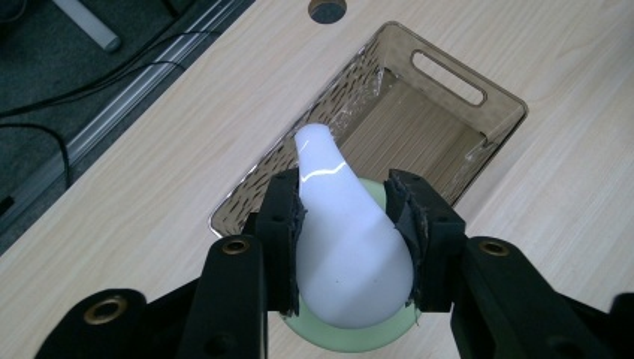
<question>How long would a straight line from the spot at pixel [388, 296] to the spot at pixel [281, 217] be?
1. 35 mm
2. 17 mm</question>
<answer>1. 35 mm</answer>
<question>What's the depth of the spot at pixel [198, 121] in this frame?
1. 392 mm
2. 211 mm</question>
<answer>1. 392 mm</answer>
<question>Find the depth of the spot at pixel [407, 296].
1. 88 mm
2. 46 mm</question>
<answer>1. 88 mm</answer>
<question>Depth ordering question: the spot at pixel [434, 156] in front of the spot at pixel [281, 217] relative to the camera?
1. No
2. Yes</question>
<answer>1. No</answer>
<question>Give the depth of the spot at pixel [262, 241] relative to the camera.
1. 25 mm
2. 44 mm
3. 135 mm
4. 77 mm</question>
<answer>4. 77 mm</answer>
